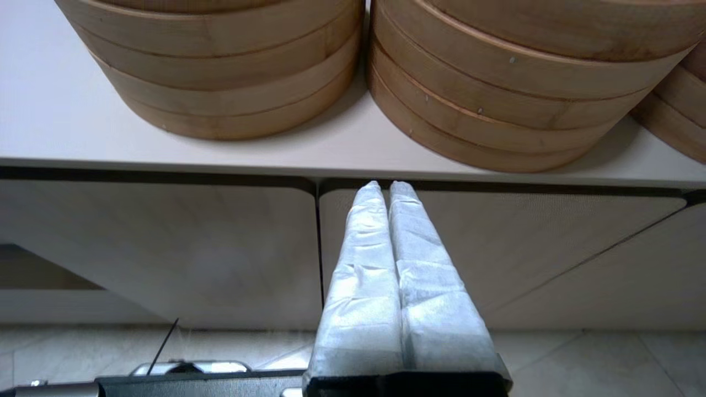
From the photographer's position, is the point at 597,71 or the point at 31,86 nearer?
the point at 597,71

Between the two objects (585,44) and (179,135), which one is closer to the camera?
(585,44)

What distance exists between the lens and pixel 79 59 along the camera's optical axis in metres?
0.328

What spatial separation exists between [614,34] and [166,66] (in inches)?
10.89

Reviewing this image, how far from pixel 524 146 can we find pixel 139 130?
1.053 feet

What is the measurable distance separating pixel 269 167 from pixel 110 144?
0.440 ft

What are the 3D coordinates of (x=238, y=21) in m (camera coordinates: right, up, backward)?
(-0.073, 0.113, -0.220)

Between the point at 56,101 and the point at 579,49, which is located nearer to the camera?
the point at 579,49

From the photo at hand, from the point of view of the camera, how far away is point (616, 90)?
24.1cm

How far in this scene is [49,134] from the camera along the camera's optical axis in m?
0.294

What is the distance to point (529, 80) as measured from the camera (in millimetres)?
227

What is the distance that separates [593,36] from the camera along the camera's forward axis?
0.201 metres

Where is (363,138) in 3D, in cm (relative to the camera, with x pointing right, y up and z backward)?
(0.8, 5.7, -31.8)

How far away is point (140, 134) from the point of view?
30.1cm

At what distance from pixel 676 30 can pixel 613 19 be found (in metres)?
0.052

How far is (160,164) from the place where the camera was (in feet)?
0.965

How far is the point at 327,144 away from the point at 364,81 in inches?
3.40

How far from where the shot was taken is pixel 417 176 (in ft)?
1.027

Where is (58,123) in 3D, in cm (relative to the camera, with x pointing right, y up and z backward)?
(-25.2, 6.7, -29.8)

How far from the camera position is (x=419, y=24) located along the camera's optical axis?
23.6cm
